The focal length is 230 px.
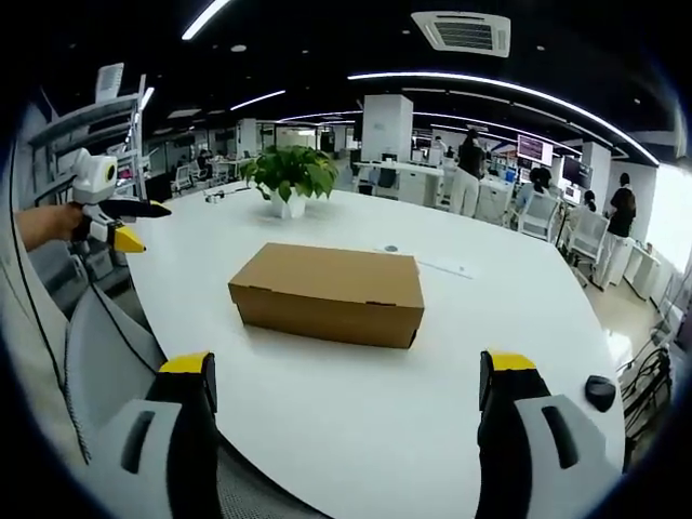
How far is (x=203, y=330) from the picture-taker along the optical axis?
338 mm

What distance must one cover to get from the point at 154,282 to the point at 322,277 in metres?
0.488

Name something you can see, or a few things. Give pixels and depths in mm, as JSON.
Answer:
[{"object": "shoe box", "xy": [329, 292], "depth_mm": 315}, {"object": "potted plant", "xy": [288, 178], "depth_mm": 760}]

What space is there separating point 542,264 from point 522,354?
50.3 cm

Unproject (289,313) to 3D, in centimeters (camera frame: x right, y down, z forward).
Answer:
(-8.8, 8.7, 33.0)

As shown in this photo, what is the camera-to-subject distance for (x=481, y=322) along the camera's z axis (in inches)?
14.83

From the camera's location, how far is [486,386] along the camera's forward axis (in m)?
0.074

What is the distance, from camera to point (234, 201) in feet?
3.786

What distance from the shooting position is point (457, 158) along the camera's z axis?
2.408 meters

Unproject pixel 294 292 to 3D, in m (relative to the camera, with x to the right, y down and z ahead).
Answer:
(-0.074, 0.052, 0.312)

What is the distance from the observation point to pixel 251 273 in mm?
351

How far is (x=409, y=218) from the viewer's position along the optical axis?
3.009ft

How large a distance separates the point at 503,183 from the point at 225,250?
4.819 metres

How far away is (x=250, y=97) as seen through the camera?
14.961 feet

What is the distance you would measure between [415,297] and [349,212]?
0.695m

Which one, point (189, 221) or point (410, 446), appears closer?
point (410, 446)

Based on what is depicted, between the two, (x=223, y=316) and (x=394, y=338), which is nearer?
(x=394, y=338)

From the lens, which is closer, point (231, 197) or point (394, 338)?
point (394, 338)
